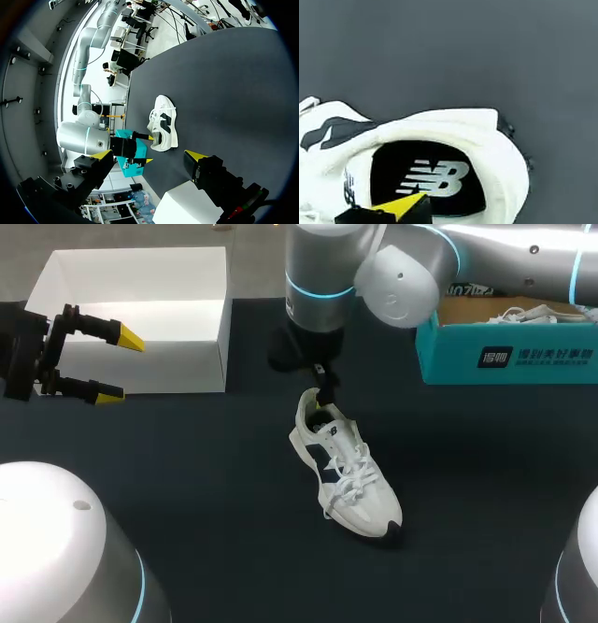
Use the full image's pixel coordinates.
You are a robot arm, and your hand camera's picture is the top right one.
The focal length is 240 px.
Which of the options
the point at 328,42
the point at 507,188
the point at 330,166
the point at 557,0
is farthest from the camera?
the point at 328,42

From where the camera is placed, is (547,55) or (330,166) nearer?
(330,166)

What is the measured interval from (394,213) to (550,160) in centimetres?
17.0

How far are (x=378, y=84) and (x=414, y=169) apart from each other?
0.297 feet

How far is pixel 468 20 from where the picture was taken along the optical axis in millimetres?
216

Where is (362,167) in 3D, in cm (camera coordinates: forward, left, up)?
(13.3, 5.2, -3.1)

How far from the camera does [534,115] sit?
0.21 meters

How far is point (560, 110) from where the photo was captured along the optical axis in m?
0.21

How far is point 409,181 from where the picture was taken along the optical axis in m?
0.19

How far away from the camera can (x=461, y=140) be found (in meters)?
0.13

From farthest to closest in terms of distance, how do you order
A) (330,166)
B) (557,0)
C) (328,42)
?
(328,42), (557,0), (330,166)

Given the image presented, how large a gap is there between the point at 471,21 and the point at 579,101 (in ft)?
0.43

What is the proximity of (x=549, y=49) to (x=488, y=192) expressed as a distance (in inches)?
6.07

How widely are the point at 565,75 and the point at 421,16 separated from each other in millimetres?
150

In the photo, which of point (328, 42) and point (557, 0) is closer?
point (557, 0)

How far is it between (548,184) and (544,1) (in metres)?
0.18

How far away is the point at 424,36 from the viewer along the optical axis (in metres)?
0.22

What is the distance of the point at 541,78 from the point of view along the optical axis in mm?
210

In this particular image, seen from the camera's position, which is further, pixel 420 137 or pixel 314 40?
pixel 314 40

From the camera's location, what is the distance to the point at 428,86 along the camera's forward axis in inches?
8.73

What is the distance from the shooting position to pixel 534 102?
21.1cm

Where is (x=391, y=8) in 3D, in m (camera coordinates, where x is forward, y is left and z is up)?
(0.224, 0.062, 0.101)

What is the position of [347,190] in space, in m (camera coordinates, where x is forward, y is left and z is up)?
(0.131, 0.063, -0.045)
